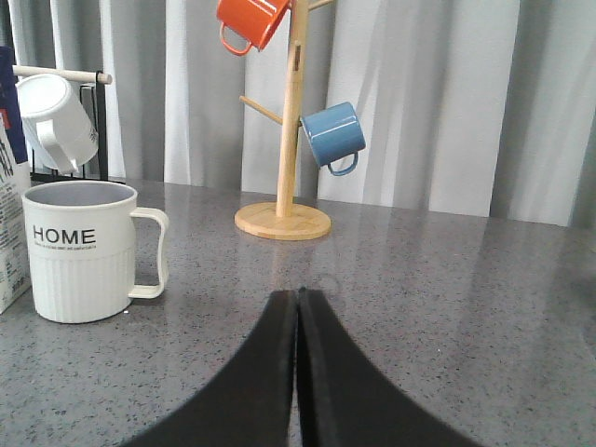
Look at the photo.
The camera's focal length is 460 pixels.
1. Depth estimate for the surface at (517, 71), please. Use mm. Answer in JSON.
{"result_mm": 695}
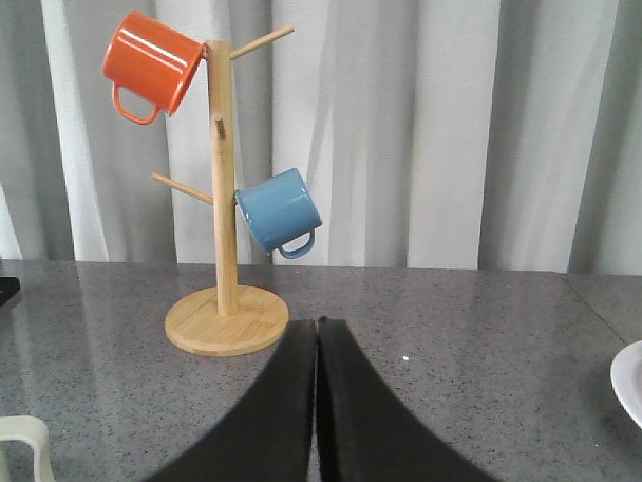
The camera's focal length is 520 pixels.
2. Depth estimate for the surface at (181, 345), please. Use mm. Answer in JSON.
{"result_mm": 519}
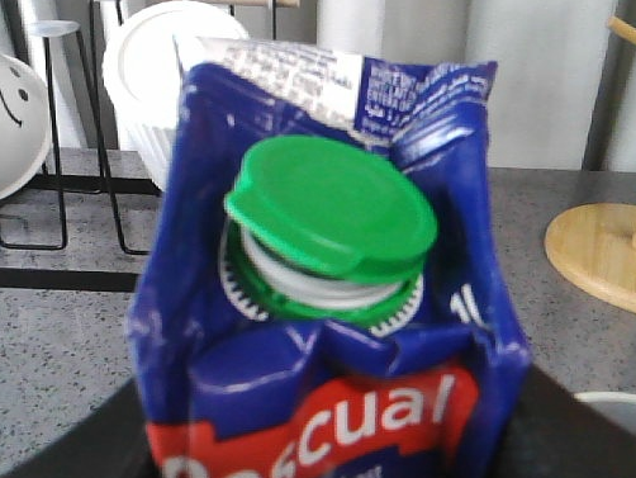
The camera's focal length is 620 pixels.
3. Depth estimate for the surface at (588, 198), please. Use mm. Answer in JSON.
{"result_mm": 511}
